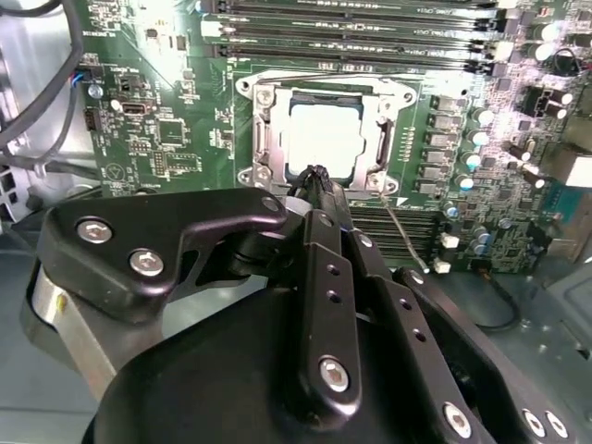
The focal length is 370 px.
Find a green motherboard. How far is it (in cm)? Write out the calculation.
Pixel: (426, 102)
Endpoints: (92, 136), (562, 136)
Apparent size = 562 - 92 = 470 px
Real size ≈ 29.1 cm
Depth = focal length × real size / apparent size = 370 × 29.1 / 470 = 22.9 cm
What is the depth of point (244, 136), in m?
0.227
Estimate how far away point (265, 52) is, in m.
0.201
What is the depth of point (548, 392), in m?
0.183
